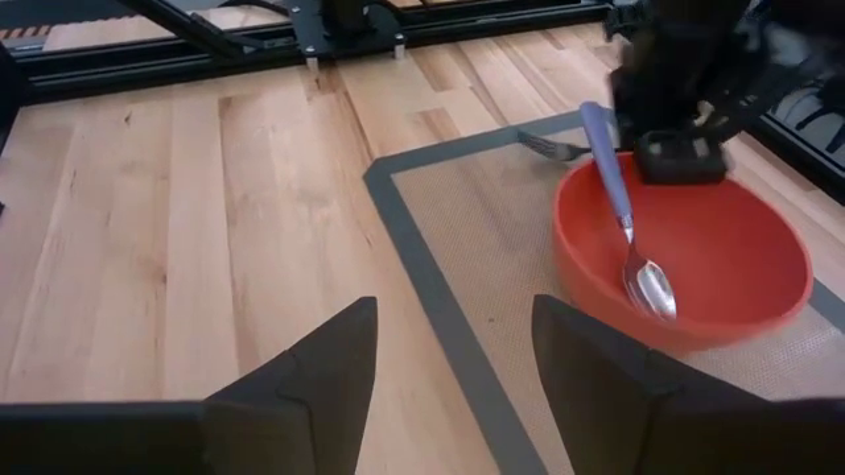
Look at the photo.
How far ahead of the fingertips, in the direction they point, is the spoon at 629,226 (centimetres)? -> 17.9 cm
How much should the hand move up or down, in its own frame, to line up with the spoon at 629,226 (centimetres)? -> 3.6 cm down
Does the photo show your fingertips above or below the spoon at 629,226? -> below
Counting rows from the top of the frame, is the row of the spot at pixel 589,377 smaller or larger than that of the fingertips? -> larger
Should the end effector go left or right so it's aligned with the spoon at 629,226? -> right
